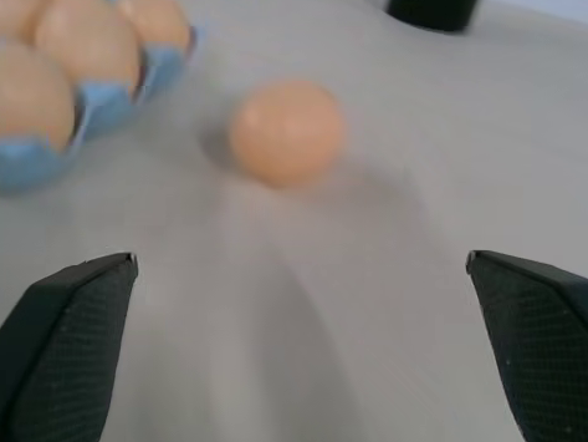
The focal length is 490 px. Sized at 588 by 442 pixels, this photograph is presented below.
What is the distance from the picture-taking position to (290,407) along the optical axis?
0.13 meters

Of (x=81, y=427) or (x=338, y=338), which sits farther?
(x=338, y=338)

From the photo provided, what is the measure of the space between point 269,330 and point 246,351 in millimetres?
11

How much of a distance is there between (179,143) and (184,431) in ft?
0.47

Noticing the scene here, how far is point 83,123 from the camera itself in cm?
17.7

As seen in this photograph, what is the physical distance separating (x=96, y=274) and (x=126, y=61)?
145 mm

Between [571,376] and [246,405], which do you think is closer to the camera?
[571,376]

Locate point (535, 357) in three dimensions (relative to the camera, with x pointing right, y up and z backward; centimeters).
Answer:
(3.9, -2.2, -7.9)

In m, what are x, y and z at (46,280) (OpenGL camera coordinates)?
(-0.039, -0.009, -0.076)

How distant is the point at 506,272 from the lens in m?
0.09

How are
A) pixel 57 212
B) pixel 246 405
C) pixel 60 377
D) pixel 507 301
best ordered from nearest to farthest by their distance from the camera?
1. pixel 60 377
2. pixel 507 301
3. pixel 246 405
4. pixel 57 212

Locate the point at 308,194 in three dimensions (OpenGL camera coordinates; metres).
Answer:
(0.006, 0.011, -0.210)

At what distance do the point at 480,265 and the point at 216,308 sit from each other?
8.1 cm

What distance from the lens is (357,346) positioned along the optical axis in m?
0.15

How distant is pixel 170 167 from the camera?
0.21 metres

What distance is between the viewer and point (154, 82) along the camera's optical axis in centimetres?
21.5

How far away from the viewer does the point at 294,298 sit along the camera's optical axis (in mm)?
159

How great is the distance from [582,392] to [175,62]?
20.4 centimetres

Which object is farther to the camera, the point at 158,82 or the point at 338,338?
the point at 158,82

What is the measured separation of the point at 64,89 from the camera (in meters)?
0.17

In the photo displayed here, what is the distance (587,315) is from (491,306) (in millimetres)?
26

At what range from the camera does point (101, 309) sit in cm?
8.1

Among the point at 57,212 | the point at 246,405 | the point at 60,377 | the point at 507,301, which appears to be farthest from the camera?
the point at 57,212
